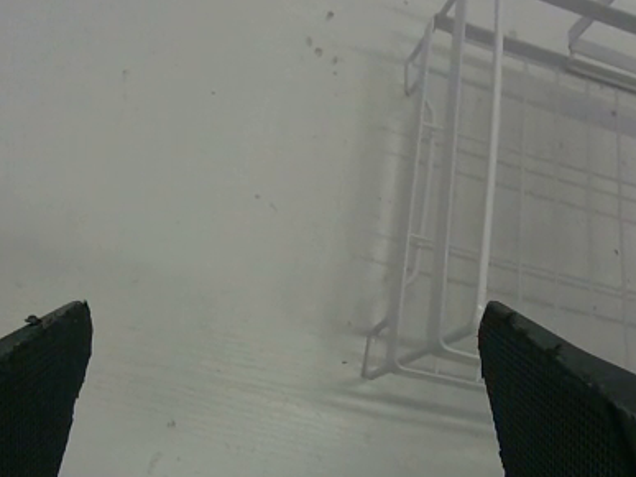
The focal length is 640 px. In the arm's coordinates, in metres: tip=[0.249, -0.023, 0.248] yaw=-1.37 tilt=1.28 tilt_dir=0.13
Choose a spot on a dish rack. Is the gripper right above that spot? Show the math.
Dish rack: at (595, 188)
Where the gripper would land: (186, 455)
Offset right in the picture ≈ 0.303 m
Offset up in the picture ≈ 0.209 m
Picture right, in the arm's axes = (cos(yaw), sin(yaw)) = (cos(-1.37), sin(-1.37)) = (0.199, -0.980)
Picture up, in the arm's axes = (-sin(yaw), cos(yaw)) = (0.980, 0.199)
Move = offset right × picture right + offset up × picture up = 0.303 × (0.199, -0.980) + 0.209 × (0.980, 0.199) = (0.265, -0.255) m
New position = tip + move = (0.249, -0.023) + (0.265, -0.255) = (0.514, -0.278) m
Distance to move = √(0.265² + (-0.255)²) = 0.368 m
Lined up (within 0.02 m)? 0.368 ≥ 0.02, so no
